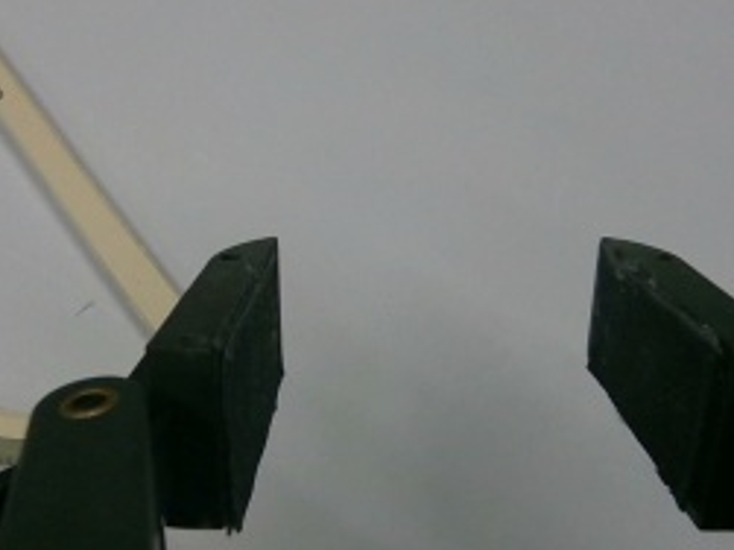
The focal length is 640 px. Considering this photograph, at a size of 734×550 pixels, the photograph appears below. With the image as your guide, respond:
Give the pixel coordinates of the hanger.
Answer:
(54, 171)

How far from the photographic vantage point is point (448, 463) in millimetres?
166

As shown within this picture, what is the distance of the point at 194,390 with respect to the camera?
72 mm

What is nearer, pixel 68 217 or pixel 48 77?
pixel 68 217

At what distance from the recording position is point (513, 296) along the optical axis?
194mm

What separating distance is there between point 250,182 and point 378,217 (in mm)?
46

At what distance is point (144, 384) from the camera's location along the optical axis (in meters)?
0.072

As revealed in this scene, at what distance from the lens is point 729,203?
8.58 inches

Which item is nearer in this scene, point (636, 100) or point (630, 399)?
point (630, 399)

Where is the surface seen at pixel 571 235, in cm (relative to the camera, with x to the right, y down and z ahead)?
(6.8, -1.3, 20.8)

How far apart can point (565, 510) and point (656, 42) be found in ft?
0.683

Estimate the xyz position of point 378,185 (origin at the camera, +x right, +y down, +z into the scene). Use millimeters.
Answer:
(4, -31, 218)

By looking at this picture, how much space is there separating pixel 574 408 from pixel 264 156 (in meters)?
0.131

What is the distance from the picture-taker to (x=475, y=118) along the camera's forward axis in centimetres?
23.8

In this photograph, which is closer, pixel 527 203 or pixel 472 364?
pixel 472 364

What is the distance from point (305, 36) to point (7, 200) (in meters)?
0.131

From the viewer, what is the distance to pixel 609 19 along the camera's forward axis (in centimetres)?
27.7

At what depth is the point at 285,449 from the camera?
16.7cm
